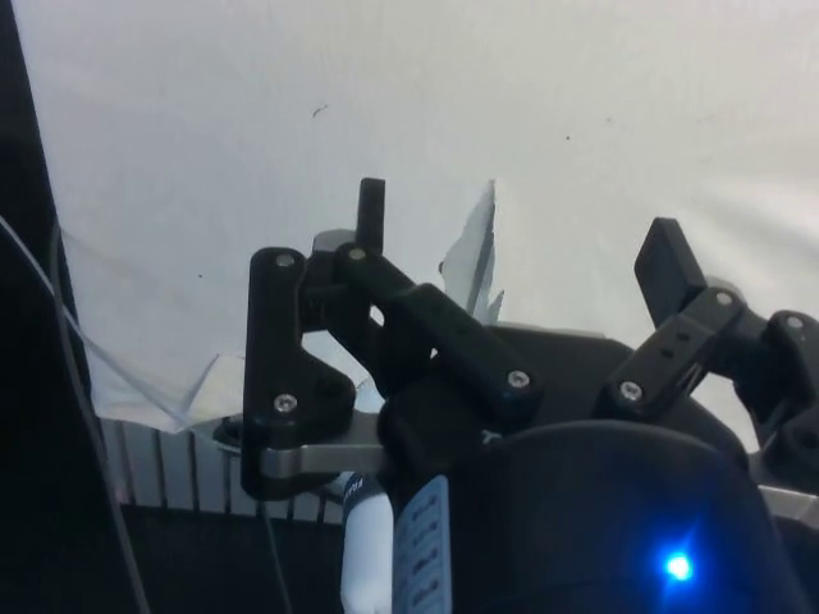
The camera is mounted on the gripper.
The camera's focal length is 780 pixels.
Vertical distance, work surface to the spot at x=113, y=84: 0.00 m
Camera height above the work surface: 0.56 m
